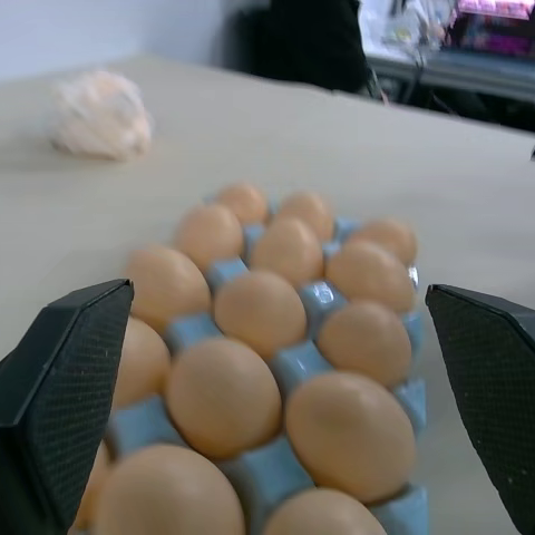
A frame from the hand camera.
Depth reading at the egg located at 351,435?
13.7 centimeters.
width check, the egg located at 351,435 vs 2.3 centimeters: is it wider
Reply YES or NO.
YES.
